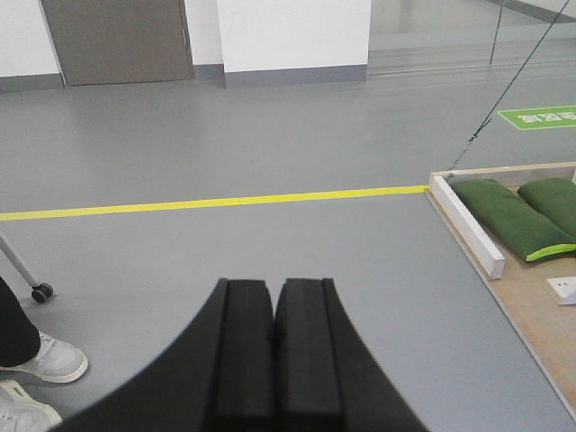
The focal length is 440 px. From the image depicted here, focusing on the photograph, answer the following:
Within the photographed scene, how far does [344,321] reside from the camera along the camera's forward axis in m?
0.112

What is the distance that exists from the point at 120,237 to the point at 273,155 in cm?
81.8

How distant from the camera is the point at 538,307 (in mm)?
1223

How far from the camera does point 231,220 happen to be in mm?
1680

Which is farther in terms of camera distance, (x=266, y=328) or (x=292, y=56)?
(x=292, y=56)

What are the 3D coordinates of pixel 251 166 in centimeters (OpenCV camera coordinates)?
(-11.4, -14.0, 203.6)

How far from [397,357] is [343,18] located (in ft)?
7.333

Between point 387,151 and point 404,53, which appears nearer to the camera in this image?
point 387,151

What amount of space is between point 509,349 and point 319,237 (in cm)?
66.0

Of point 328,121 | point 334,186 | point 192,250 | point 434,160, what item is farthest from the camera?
point 328,121

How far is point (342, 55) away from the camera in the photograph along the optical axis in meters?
2.885

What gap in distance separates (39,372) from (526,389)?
116.7cm

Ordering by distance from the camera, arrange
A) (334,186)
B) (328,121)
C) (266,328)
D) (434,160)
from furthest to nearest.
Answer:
(328,121), (434,160), (334,186), (266,328)

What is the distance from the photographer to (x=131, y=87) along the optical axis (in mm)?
3079

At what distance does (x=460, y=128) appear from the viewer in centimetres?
226.0

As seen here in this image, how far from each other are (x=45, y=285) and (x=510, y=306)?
1.350 m

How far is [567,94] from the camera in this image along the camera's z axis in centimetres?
256.7

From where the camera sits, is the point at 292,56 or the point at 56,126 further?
the point at 292,56

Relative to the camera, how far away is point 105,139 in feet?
7.815

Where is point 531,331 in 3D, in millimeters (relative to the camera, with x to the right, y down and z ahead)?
(660, 350, 1160)

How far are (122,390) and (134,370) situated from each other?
1.182 meters

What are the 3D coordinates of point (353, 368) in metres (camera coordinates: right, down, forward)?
(0.016, 0.036, 0.094)

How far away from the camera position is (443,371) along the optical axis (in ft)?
3.591
